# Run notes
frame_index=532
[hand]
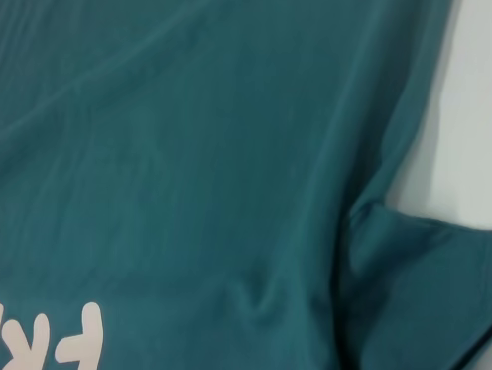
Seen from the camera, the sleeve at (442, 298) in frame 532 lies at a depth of 23 centimetres.
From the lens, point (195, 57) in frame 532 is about 37 centimetres away.
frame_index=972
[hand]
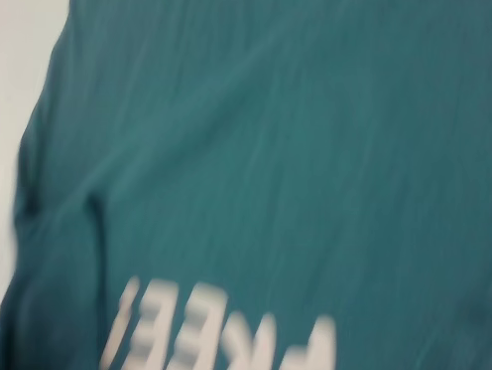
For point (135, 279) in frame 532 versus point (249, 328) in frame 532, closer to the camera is point (249, 328) in frame 532.
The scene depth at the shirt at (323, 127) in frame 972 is 34 centimetres.
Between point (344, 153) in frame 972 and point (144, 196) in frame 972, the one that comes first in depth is point (344, 153) in frame 972.
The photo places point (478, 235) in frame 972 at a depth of 26 centimetres.
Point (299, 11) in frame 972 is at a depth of 37 centimetres.
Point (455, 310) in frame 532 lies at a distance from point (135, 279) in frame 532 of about 16 centimetres.
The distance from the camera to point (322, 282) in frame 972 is 31 centimetres.
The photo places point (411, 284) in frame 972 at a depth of 28 centimetres.
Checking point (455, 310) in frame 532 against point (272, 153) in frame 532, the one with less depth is point (455, 310) in frame 532.
